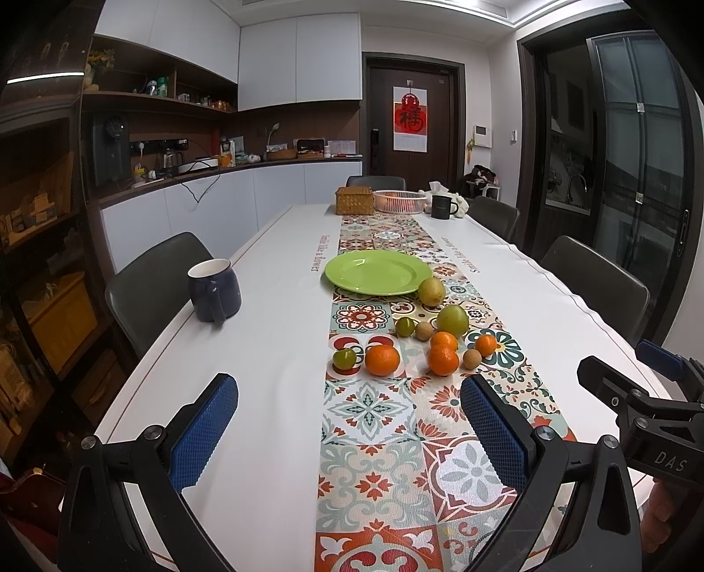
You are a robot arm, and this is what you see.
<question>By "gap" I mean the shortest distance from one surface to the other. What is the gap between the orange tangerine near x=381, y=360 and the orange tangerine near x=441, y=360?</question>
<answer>About 3.5 centimetres</answer>
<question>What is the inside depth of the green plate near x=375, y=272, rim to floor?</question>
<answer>About 1.6 centimetres</answer>
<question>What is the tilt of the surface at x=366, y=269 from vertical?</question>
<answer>About 85°</answer>
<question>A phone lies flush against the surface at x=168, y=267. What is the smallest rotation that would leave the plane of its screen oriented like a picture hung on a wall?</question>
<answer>About 35°</answer>
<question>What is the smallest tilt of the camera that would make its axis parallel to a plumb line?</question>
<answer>About 63°</answer>
